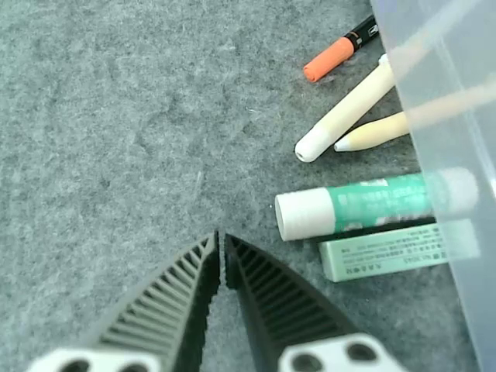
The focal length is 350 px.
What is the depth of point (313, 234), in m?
0.139
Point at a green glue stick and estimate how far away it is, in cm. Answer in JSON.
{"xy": [349, 209], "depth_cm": 13.8}
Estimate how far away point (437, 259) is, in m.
0.135
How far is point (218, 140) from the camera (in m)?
0.168
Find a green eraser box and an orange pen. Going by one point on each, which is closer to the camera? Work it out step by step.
Green eraser box: at (383, 253), depth ≈ 13.5 cm
Orange pen: at (335, 56), depth ≈ 16.8 cm
Depths: 13.5 < 16.8
Closer to the camera: green eraser box
